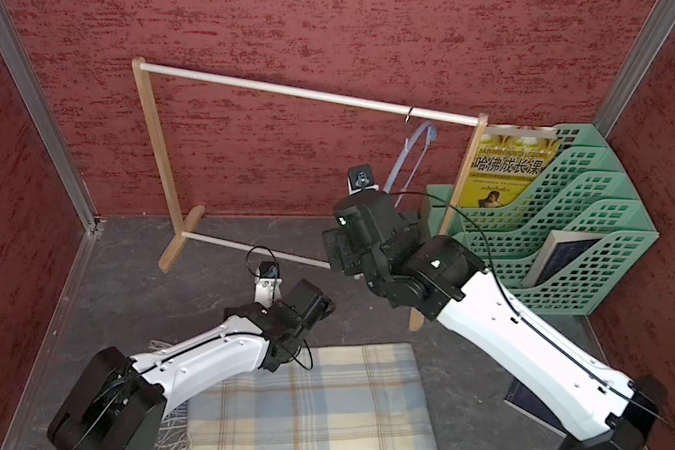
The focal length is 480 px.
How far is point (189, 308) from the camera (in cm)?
106.5
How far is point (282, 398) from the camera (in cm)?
90.6
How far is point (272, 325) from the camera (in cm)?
64.0
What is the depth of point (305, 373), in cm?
94.3
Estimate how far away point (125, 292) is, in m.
1.09
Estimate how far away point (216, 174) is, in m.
1.17
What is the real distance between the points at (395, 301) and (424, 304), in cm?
3.4
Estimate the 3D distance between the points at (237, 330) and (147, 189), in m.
0.72
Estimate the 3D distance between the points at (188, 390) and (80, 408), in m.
0.11
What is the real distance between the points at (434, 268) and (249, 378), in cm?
54.8
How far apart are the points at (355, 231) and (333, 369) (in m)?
0.47
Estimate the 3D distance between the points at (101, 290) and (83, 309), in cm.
5.9
